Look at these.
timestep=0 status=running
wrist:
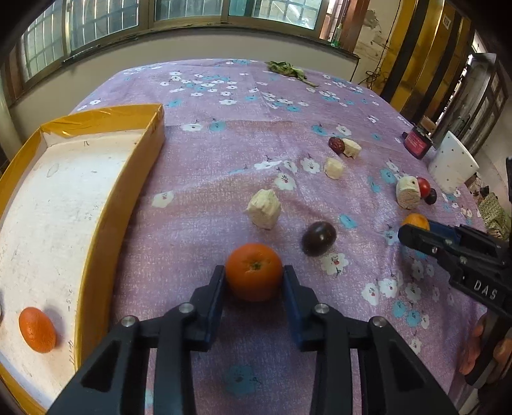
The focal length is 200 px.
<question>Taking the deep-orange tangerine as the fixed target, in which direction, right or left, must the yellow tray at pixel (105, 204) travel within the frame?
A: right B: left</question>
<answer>A</answer>
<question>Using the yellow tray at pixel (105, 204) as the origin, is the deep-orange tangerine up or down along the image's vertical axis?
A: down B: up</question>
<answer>A</answer>
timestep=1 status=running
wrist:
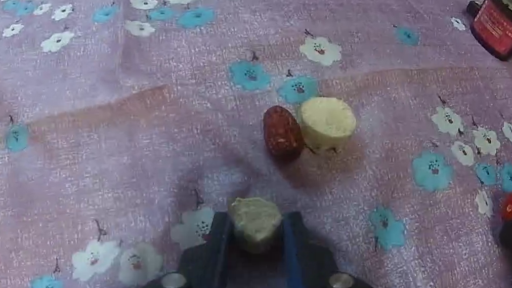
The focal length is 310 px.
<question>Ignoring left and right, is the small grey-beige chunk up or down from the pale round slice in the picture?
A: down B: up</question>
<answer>A</answer>
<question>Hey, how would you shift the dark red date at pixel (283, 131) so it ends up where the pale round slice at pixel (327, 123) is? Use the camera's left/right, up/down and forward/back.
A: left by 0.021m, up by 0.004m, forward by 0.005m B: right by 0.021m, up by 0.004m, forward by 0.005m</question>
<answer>B</answer>
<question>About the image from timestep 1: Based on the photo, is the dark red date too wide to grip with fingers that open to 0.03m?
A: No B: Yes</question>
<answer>A</answer>
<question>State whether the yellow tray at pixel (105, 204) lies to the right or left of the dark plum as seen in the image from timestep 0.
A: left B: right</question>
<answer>A</answer>
